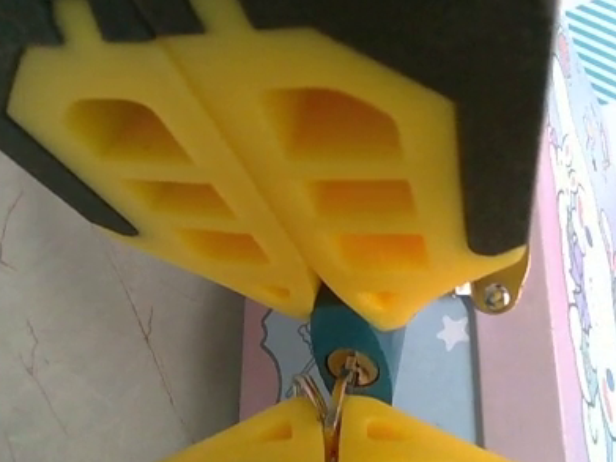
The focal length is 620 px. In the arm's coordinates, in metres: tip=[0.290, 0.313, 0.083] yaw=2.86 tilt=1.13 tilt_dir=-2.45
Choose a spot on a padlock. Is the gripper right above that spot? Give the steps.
Padlock: pixel (339, 336)
Where the gripper would land: (83, 441)
Error right in the image ~ -0.005 m (as if seen from straight overhead; perspective puts the point's pixel right of the landing spot)
Error up in the image ~ 0.014 m
Image right, in the arm's axes = (cos(yaw), sin(yaw)) = (cos(2.86), sin(2.86)) = (-0.961, 0.278)
Image up, in the arm's axes = (-sin(yaw), cos(yaw)) = (-0.278, -0.961)
Move = error right * image right + error up * image up = -0.005 * (-0.961, 0.278) + 0.014 * (-0.278, -0.961) = (0.001, -0.015) m
Target = tip + move = (0.290, 0.313) + (0.001, -0.015) = (0.291, 0.298) m
Distance to move = sqrt(0.001**2 + (-0.015)**2) = 0.015 m
Lined up (within 0.02 m)? 0.015 < 0.02, so yes
